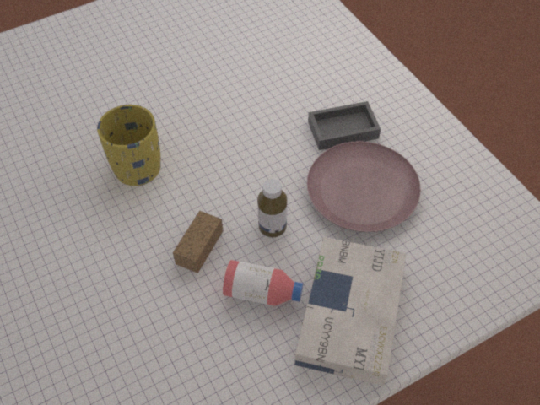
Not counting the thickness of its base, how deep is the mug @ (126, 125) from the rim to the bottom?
approximately 0.111 m
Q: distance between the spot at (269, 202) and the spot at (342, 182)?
approximately 0.190 m
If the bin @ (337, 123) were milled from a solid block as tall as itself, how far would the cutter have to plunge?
approximately 0.020 m
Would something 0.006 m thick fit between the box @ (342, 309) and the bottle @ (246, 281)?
yes
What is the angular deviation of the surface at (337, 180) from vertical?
approximately 90 deg
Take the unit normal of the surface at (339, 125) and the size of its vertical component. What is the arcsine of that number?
approximately 90 deg
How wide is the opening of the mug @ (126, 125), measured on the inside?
approximately 0.091 m
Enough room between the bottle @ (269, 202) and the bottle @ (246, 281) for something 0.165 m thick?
no
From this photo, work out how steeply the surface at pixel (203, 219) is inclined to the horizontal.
approximately 0 deg
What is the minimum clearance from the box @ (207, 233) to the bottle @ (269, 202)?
approximately 0.061 m
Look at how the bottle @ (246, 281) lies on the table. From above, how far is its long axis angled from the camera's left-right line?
approximately 13 deg
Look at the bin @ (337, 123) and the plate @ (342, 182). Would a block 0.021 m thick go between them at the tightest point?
no
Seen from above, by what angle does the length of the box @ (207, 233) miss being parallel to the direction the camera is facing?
approximately 26 deg
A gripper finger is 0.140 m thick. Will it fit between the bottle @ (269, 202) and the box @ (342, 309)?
no
